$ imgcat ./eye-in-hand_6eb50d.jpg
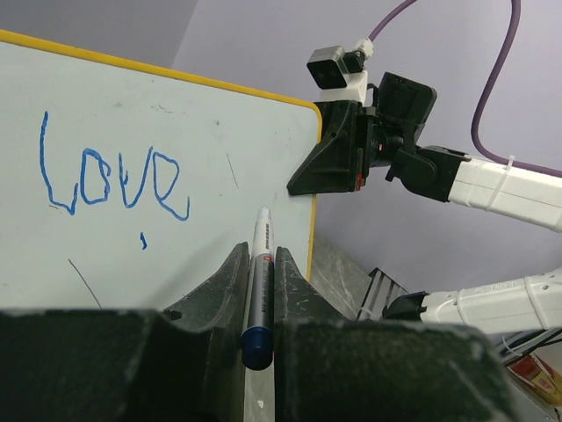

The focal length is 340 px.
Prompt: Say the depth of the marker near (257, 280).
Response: About 12.2 centimetres.

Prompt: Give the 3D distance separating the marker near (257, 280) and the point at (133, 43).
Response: About 79.6 centimetres.

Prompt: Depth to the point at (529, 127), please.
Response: About 60.7 centimetres.

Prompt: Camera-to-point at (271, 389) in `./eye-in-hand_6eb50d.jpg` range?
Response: About 44.6 centimetres.

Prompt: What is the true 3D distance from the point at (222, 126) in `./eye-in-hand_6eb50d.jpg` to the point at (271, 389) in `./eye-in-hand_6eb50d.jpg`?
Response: About 34.5 centimetres.

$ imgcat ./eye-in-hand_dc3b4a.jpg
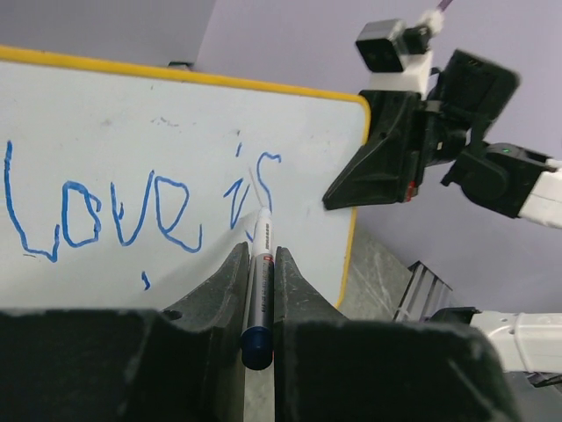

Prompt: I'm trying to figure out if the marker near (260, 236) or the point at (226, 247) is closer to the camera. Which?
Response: The marker near (260, 236).

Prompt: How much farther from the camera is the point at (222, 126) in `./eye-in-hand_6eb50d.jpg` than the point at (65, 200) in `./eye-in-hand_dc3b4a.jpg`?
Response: 11.1 centimetres.

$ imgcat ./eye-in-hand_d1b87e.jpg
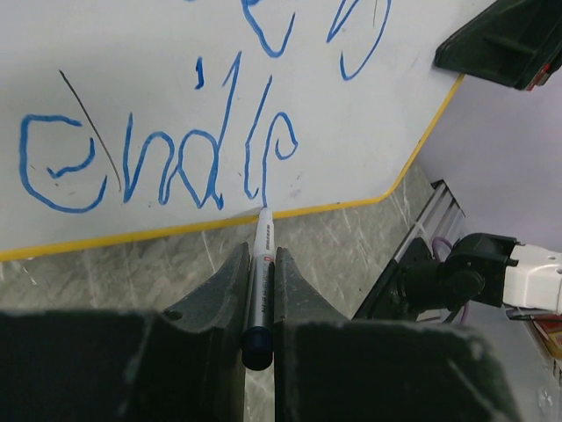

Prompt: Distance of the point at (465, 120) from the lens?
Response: About 61.6 centimetres.

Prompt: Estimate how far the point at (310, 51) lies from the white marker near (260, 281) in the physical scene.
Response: About 11.1 centimetres.

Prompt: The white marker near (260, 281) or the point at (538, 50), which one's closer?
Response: The white marker near (260, 281).

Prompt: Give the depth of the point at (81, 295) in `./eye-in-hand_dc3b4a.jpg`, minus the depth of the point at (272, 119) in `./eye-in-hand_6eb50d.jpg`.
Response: -13.3 centimetres.

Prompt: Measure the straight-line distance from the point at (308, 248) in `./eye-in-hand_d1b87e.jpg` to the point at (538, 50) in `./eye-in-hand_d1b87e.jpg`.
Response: About 28.1 centimetres.

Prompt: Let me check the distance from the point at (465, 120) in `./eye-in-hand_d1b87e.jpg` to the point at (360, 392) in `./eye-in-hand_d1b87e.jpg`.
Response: About 69.6 centimetres.

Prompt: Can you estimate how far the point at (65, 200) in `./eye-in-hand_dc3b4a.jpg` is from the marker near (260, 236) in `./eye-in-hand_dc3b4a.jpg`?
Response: About 10.3 centimetres.

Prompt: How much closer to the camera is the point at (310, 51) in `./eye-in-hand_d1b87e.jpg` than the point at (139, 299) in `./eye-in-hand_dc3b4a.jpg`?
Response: 5.3 centimetres.

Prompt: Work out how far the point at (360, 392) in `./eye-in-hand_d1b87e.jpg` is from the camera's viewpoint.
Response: About 3.1 centimetres.

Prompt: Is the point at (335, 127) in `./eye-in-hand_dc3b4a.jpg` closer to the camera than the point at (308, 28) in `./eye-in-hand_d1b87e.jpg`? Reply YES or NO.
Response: NO.

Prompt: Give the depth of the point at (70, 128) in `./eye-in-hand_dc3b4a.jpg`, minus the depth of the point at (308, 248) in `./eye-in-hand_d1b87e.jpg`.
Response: -25.0 centimetres.

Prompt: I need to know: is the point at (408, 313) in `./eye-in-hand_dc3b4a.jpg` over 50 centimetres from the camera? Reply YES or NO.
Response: YES.

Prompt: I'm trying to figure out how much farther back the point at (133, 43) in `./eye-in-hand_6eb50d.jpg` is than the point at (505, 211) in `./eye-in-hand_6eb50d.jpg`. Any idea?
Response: About 34.9 centimetres.

